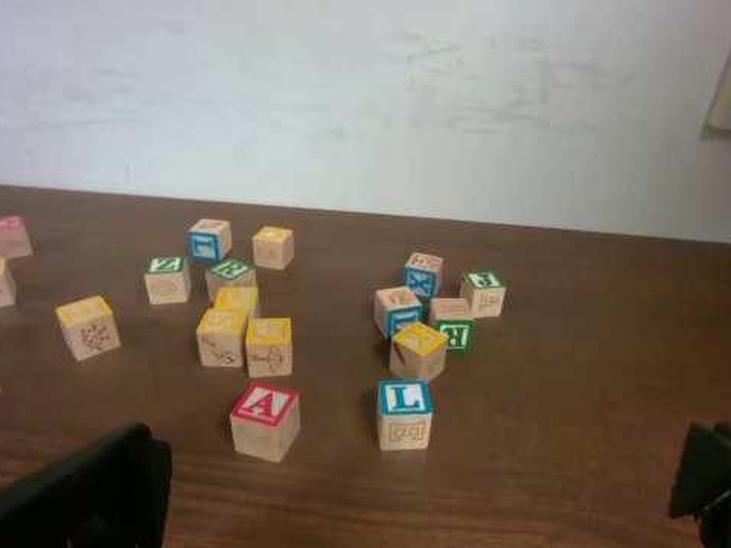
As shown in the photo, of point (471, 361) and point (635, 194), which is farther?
point (635, 194)

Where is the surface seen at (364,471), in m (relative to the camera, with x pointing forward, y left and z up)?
(0.292, 0.000, -0.116)

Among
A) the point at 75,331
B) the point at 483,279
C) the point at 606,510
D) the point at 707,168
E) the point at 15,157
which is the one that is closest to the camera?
the point at 606,510

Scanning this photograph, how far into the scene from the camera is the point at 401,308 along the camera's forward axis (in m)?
0.387

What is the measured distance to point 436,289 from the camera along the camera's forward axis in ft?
1.464

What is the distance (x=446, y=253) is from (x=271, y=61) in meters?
0.290

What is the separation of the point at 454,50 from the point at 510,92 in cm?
7.9

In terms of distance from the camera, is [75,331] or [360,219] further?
[360,219]

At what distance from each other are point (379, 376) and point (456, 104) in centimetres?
34.7

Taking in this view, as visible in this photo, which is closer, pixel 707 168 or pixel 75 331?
pixel 75 331

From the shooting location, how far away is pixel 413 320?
395 millimetres

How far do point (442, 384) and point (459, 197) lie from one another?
0.319 meters

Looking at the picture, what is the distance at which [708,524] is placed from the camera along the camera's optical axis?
0.077 meters

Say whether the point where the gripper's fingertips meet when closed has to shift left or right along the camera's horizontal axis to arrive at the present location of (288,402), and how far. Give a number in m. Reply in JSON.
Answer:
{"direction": "left", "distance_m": 0.051}

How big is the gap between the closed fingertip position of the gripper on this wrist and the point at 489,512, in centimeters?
20.9

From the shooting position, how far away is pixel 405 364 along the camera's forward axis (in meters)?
0.354

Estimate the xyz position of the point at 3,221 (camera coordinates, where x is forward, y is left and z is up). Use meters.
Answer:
(0.494, 0.345, 0.050)

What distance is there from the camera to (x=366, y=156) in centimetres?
60.0

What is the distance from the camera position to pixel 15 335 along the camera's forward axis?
39.4 centimetres

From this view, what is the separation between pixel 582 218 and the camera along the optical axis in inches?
24.31

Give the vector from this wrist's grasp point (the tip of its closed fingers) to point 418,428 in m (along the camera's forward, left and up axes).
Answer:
(0.201, -0.026, -0.058)

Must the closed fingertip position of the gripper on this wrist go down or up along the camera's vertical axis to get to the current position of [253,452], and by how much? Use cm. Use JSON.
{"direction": "down", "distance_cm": 7.2}

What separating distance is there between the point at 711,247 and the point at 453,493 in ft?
1.757

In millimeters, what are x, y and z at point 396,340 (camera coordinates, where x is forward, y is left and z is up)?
(352, -23, -47)

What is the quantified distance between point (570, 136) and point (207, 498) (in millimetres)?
525

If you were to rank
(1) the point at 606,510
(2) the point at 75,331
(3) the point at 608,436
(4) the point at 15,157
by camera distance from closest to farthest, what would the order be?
(1) the point at 606,510
(3) the point at 608,436
(2) the point at 75,331
(4) the point at 15,157

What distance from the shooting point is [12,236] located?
0.491 metres
